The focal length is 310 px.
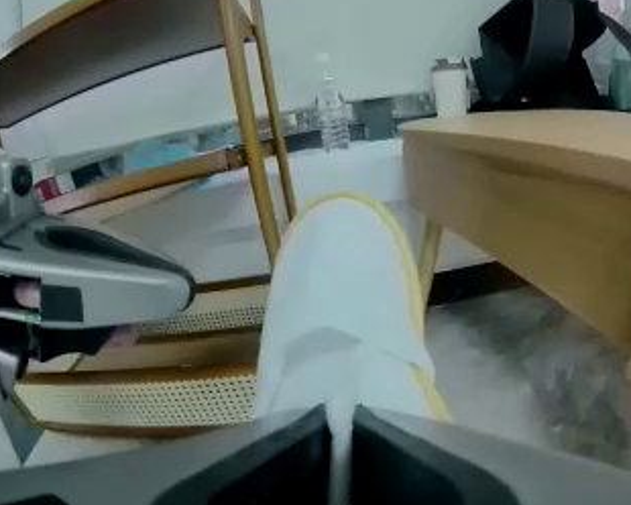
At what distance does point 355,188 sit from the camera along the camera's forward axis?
610 mm

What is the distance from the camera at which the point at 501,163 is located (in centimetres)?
25.2

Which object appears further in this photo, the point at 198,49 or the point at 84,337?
the point at 198,49

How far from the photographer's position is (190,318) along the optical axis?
0.753 metres

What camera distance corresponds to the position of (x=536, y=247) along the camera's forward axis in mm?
232

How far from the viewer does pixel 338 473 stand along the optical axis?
0.322 ft

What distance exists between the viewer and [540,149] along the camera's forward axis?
0.172m

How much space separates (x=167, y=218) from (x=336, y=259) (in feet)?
1.951

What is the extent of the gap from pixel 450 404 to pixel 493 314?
0.292 meters

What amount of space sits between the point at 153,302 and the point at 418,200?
16.29 inches

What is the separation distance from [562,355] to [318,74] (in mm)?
856

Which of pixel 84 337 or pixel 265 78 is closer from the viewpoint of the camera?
pixel 84 337

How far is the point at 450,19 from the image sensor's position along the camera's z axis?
654 millimetres

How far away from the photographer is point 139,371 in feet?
1.478

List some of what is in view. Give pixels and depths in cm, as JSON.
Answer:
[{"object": "cane shelf", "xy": [137, 402], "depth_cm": 45.6}, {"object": "slipper", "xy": [338, 296], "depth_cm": 14.2}]

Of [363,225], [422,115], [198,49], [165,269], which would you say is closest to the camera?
[165,269]

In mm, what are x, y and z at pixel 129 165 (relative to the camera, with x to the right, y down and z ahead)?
(-471, -217, 704)

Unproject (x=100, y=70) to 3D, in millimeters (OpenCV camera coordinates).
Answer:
(-395, -329, 454)
